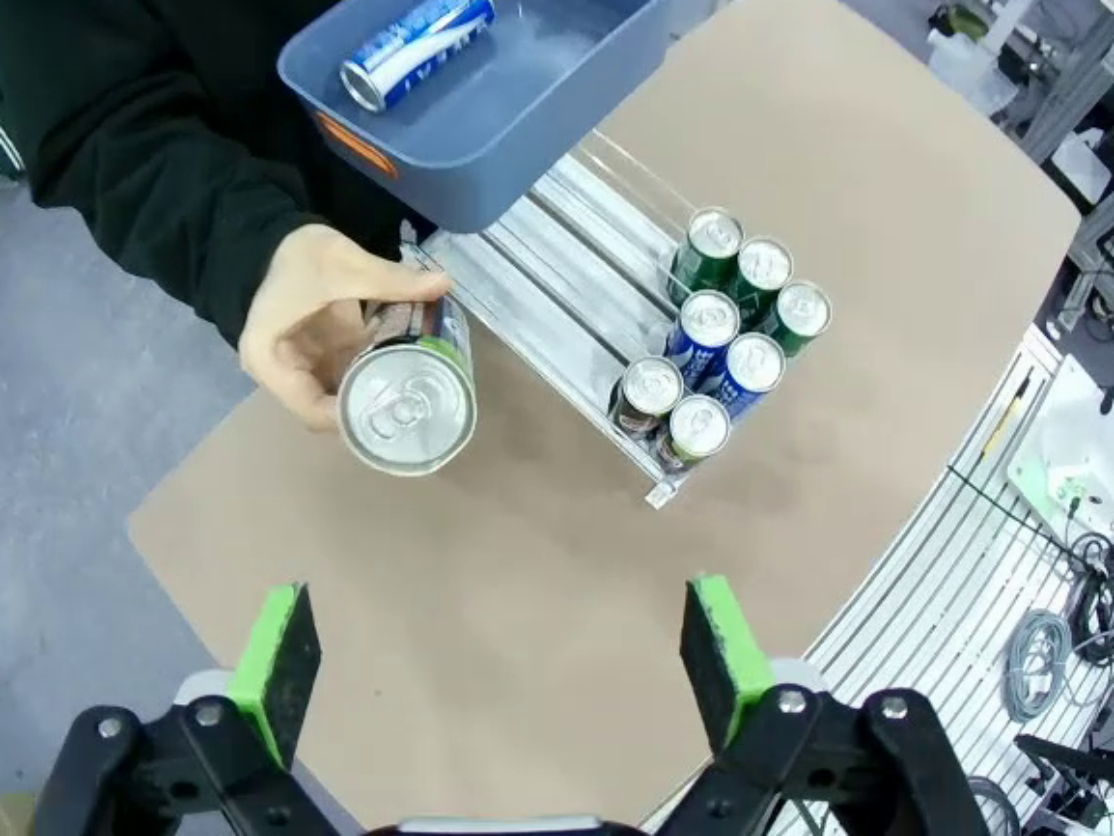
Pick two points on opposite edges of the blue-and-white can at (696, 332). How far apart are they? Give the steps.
Actual size: about 4.6 cm
Opposite edges: (678, 318), (720, 352)
Size in the image = sqrt((720 - 678)^2 + (352 - 318)^2) = 54 px
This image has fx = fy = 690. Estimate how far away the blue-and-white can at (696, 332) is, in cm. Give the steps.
Distance from the camera = focal length * actual size / size in the image = 690 * 4.6 / 54 = 58.8 cm
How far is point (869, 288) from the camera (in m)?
0.724
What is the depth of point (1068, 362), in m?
0.804
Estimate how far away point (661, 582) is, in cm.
64.8
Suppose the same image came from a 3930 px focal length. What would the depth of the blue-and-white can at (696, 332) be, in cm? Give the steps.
Distance from the camera = focal length * actual size / size in the image = 3930 * 4.6 / 54 = 334.8 cm
